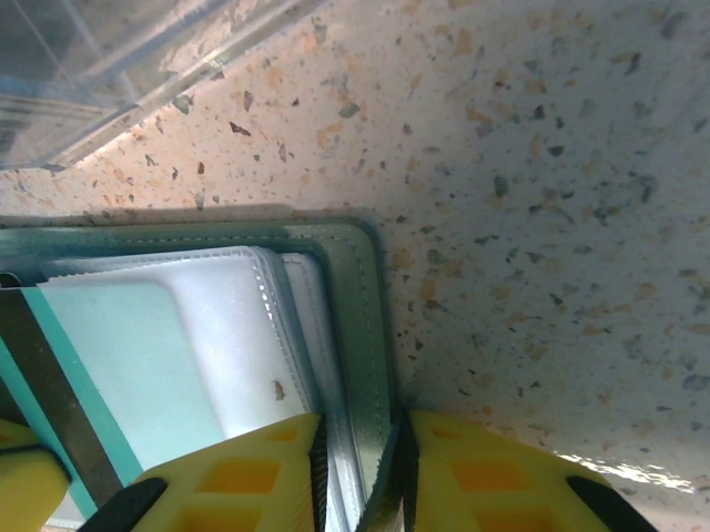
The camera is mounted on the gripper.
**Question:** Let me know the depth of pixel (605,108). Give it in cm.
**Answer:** 5.7cm.

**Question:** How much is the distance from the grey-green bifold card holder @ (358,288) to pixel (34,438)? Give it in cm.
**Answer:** 10.8cm.

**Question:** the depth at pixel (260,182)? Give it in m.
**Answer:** 0.079m.

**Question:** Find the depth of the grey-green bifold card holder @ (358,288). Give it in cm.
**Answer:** 7.9cm.

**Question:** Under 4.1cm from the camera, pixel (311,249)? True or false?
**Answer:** False.

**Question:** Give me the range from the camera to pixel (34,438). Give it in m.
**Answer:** 0.120m.

